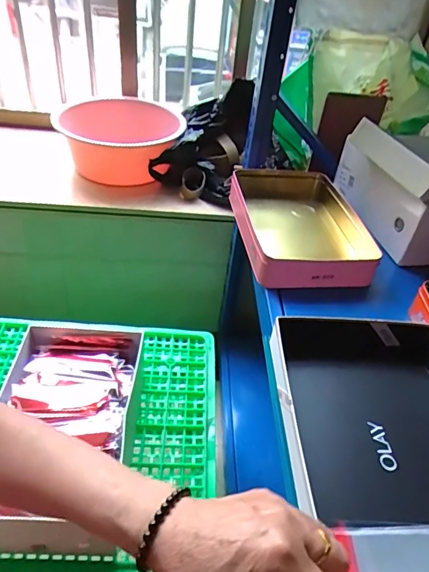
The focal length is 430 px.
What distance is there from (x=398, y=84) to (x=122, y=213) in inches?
28.85

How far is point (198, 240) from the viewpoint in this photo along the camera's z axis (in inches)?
47.33

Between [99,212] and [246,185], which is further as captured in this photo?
[99,212]

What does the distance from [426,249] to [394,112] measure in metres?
0.393

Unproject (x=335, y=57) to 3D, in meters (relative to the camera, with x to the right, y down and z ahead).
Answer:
(0.245, -0.463, 0.859)

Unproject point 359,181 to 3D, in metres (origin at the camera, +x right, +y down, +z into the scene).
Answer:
(0.294, -0.212, 0.861)

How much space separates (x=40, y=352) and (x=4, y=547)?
0.950 ft

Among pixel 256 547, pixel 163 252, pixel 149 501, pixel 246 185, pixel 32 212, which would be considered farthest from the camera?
pixel 163 252

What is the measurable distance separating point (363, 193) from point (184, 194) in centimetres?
49.4

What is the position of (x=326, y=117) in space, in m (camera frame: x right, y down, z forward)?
(0.246, -0.368, 0.930)

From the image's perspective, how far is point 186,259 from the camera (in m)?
1.285

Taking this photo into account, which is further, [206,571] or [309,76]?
[309,76]

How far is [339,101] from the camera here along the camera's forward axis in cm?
91.4

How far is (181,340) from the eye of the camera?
34.96 inches

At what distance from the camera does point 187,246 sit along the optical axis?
48.61 inches

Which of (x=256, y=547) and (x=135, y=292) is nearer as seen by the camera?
(x=256, y=547)

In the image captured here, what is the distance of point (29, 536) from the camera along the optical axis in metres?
0.535

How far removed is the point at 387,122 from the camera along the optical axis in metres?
0.962

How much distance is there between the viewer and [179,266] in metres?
1.311

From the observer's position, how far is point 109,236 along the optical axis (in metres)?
1.174

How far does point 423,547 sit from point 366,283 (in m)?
0.389

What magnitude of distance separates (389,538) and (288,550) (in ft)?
0.750

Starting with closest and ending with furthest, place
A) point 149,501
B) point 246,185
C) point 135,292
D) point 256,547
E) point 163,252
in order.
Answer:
point 256,547 < point 149,501 < point 246,185 < point 163,252 < point 135,292
